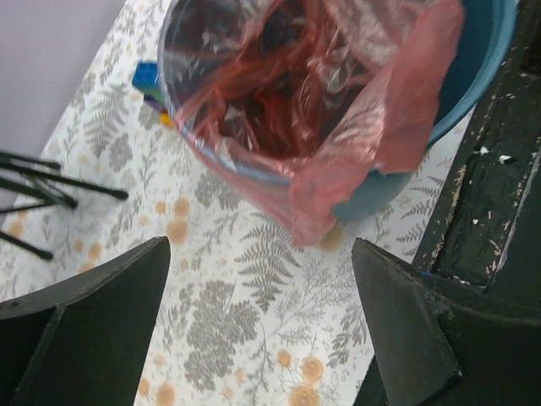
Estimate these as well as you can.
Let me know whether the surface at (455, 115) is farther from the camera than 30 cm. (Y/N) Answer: N
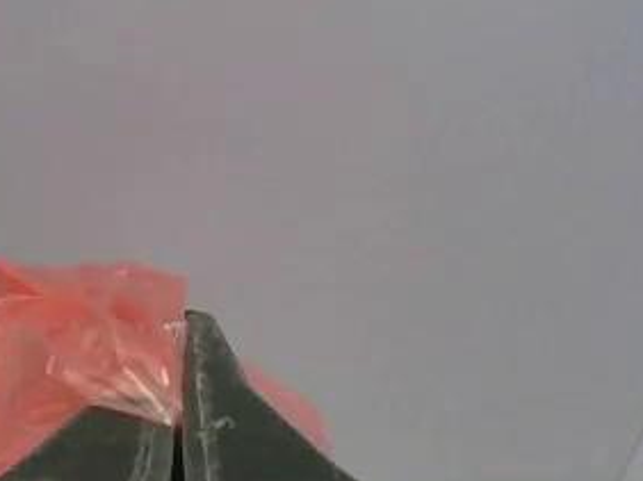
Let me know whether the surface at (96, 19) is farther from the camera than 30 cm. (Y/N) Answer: Y
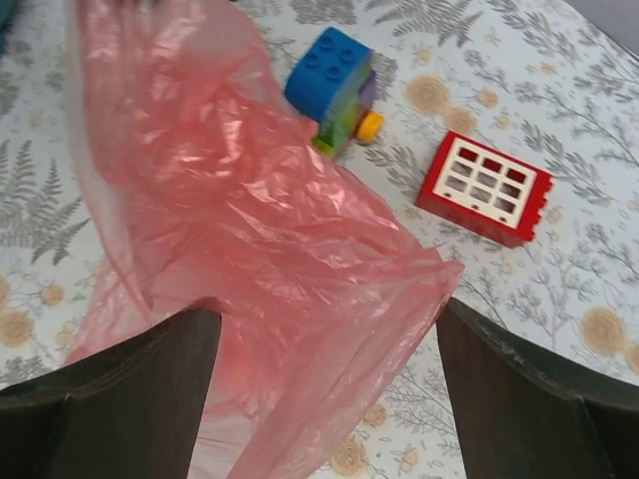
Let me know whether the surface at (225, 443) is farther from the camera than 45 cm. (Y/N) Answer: N
